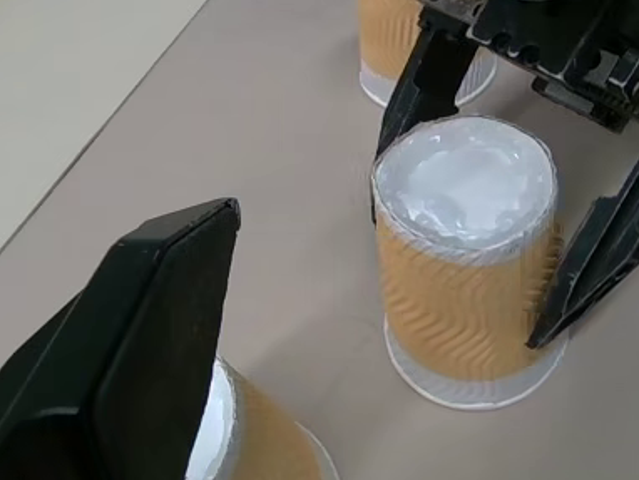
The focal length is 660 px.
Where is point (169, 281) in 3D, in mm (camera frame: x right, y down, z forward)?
(-17, 5, 78)

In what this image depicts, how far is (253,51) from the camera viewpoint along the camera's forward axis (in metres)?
0.381

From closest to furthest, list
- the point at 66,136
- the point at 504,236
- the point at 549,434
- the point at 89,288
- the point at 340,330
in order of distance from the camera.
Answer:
the point at 89,288
the point at 504,236
the point at 549,434
the point at 340,330
the point at 66,136

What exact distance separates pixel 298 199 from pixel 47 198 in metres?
0.131

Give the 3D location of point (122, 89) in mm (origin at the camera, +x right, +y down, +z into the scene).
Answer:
(-111, -86, 385)

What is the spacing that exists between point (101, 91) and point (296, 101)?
4.75 inches

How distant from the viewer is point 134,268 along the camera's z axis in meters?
0.076

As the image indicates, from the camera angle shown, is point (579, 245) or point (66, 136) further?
point (66, 136)

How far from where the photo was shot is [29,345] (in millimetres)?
70

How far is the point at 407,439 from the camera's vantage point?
233 millimetres

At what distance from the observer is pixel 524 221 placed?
174 millimetres

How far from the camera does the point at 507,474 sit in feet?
0.714

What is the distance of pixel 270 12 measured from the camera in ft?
1.313

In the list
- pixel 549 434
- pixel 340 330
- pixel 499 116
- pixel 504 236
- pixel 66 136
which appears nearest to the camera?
pixel 504 236

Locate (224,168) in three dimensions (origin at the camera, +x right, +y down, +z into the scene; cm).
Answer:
(-4.5, -3.6, 32.9)

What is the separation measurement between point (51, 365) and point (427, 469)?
7.17 inches

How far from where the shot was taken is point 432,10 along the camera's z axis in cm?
22.6

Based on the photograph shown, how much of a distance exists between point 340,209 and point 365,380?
0.266ft

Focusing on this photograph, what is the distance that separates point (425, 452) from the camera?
229mm

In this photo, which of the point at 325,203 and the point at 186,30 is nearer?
the point at 325,203

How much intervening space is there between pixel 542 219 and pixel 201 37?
286mm

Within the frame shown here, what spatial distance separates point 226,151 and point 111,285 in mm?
268

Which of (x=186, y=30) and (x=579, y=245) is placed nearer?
(x=579, y=245)
